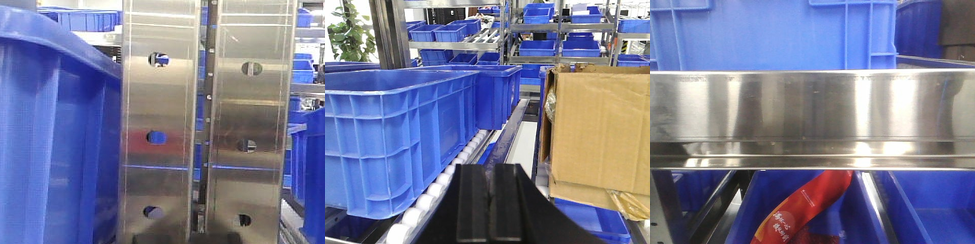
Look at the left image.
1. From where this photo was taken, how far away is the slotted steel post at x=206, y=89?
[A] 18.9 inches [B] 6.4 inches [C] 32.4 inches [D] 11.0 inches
[D]
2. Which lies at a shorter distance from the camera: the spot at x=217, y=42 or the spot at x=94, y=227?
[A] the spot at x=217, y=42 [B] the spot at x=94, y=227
[A]
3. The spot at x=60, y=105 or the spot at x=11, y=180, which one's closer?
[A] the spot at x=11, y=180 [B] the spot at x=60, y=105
[A]
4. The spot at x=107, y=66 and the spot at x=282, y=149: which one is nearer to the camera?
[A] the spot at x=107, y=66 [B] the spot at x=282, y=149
[B]
